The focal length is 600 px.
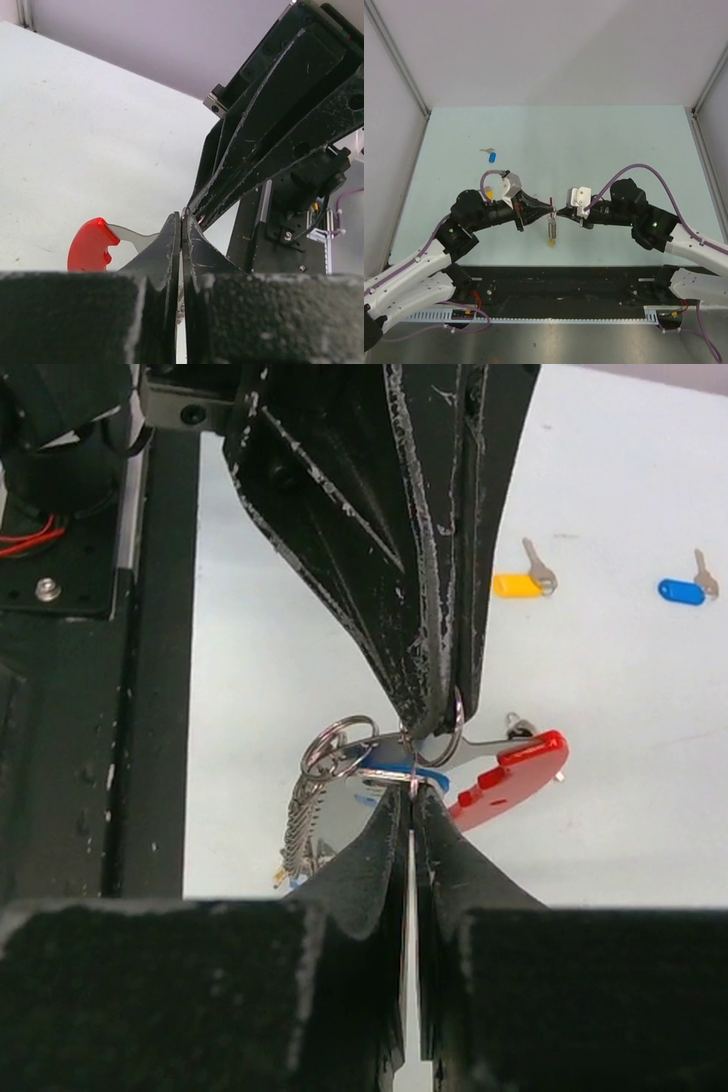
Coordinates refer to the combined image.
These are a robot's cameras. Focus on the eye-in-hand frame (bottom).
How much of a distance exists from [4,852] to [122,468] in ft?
0.898

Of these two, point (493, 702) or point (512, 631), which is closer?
point (493, 702)

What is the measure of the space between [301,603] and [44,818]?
0.705 ft

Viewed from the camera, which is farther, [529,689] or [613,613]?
[613,613]

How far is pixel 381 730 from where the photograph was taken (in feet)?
1.342

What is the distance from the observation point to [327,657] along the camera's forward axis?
0.426 metres

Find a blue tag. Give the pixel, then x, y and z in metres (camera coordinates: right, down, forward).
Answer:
(679, 590), at (0.284, -0.124, 0.512)

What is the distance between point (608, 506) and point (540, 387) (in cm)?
15.7

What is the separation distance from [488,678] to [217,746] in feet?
0.656

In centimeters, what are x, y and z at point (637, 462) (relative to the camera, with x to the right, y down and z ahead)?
(27.8, -27.1, 57.8)

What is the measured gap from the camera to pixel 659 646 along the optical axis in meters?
0.486

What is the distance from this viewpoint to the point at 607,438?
1.918 feet

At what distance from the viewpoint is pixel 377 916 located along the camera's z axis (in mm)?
72

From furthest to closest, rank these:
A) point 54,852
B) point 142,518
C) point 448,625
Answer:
point 142,518 > point 54,852 > point 448,625

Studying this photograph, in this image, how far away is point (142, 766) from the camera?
1.232 feet

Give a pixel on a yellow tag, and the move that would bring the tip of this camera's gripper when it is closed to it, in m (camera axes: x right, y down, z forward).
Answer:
[518, 585], offset (0.116, -0.136, 0.332)

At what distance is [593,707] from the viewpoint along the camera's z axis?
448 millimetres

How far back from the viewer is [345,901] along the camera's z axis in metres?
0.079

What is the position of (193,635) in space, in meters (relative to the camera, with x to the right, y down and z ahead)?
(-0.116, -0.063, 0.416)
